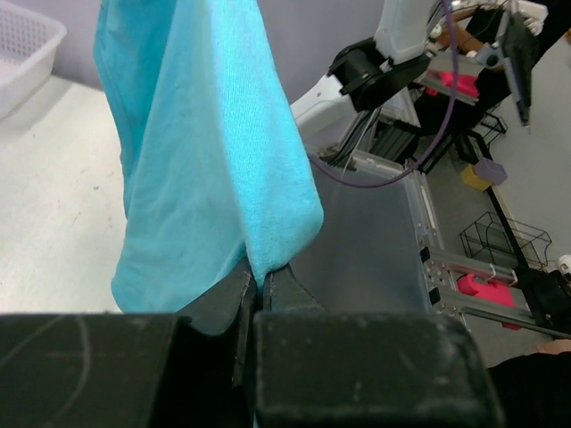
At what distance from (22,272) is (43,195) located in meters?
0.145

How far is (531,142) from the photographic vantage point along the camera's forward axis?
89.09 inches

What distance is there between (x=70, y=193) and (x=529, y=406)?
1.091 metres

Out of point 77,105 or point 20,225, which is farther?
point 77,105

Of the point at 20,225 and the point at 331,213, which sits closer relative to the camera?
the point at 20,225

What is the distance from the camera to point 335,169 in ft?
2.894

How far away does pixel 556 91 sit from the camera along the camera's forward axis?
7.047 ft

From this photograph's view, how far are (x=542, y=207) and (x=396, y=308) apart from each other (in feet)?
6.529

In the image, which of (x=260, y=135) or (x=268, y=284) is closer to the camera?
(x=268, y=284)

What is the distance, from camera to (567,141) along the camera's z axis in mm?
2042

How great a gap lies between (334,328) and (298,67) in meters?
0.807

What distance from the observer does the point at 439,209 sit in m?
2.135

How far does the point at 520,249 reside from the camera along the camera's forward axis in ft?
7.095

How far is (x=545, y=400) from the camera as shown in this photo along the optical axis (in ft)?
2.648

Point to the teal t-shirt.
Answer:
(205, 160)

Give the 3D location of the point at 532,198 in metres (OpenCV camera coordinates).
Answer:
(1.606, -0.120, 2.196)

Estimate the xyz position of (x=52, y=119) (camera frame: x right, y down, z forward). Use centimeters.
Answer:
(-45.1, -19.6, 69.0)

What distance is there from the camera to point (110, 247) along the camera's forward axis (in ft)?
1.881
